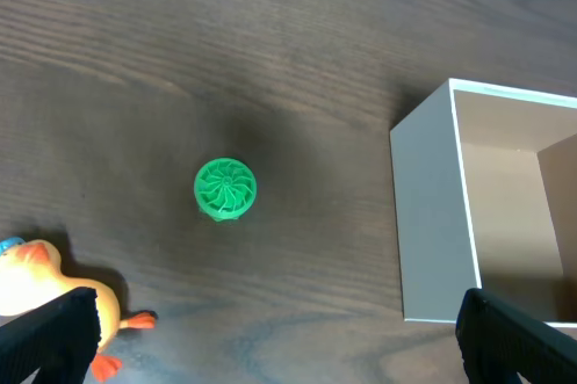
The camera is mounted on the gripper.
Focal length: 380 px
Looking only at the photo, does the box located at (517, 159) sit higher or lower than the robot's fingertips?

Higher.

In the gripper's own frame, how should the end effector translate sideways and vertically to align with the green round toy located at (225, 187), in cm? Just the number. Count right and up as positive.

(-3.9, -7.3)

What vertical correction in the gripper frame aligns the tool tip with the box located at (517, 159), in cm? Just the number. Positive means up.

-9.5

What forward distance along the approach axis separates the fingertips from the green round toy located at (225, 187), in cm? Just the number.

20.2

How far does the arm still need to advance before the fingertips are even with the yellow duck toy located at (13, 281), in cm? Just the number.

11.7

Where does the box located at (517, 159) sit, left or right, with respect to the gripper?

right

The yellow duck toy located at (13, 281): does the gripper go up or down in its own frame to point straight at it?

down

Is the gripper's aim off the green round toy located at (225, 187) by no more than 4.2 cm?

No.

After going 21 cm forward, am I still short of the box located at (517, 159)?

Yes.

